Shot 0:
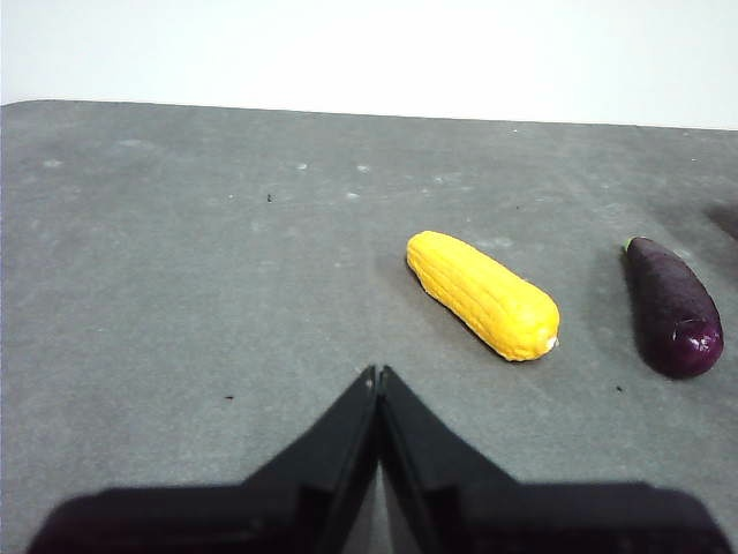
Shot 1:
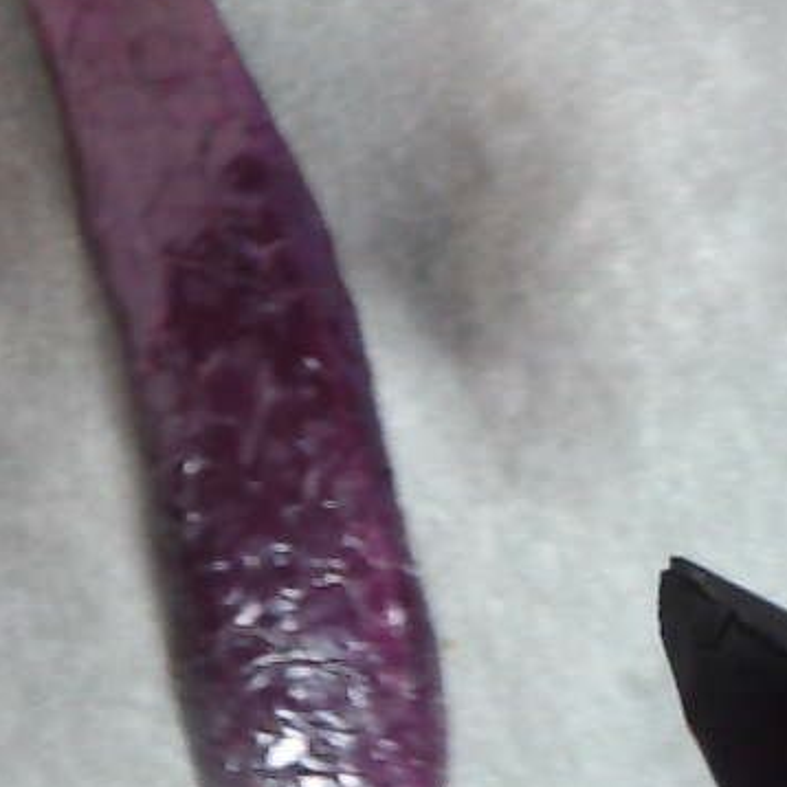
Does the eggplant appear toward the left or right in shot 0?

right

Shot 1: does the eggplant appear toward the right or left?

left

